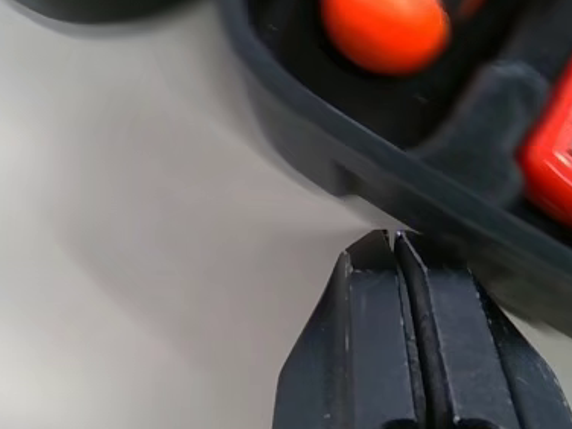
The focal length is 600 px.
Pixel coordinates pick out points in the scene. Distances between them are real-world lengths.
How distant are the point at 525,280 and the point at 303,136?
0.04 metres

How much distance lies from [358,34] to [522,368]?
0.06m

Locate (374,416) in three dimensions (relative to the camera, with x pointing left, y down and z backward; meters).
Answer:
(-0.008, 0.019, -0.056)

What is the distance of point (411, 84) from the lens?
4.22 inches

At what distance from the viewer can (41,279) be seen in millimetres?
106

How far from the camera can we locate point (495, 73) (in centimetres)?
9.7

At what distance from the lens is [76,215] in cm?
10.9

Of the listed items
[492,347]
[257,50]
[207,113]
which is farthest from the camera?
[207,113]

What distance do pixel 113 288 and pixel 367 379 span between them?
0.06 m

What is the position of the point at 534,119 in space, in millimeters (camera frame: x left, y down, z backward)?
(-41, -16, -95)

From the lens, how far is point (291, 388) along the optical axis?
65 mm

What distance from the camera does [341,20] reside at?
0.10 metres

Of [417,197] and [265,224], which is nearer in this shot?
[417,197]

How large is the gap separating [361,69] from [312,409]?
6.5 cm

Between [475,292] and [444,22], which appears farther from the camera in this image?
[444,22]

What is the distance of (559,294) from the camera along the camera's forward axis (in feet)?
0.28

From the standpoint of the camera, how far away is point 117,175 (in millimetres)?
111

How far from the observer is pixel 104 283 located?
0.10 meters

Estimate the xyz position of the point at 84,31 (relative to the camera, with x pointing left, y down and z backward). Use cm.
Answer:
(3.9, -3.5, -12.0)

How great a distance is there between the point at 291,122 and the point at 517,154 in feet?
0.12

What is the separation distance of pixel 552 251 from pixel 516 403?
25 mm

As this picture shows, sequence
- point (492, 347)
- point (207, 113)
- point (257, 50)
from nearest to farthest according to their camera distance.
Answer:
point (492, 347), point (257, 50), point (207, 113)
